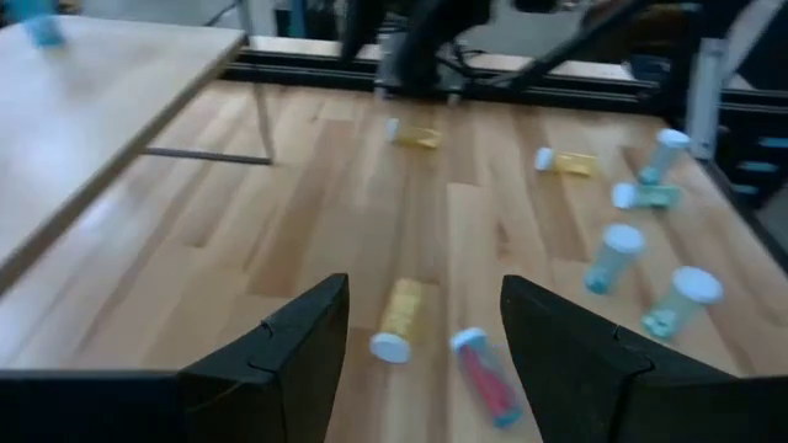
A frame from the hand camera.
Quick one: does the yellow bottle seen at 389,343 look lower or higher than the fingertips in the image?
In the image, the yellow bottle seen at 389,343 appears lower than the fingertips.
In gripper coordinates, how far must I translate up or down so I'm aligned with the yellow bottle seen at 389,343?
Shift 11.9 centimeters down.
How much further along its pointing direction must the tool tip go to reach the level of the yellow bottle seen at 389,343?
13.8 centimeters or so.
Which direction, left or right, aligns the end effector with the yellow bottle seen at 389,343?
Hmm, left.
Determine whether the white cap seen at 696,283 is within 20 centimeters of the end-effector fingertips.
no
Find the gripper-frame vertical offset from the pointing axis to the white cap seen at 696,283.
The gripper should go 7.8 centimeters down.
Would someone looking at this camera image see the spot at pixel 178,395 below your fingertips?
Yes.
